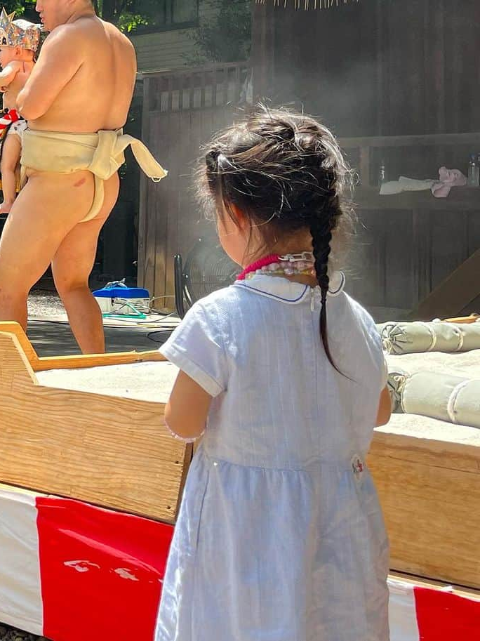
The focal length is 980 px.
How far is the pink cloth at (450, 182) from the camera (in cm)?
782.8
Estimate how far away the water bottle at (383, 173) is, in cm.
878.1
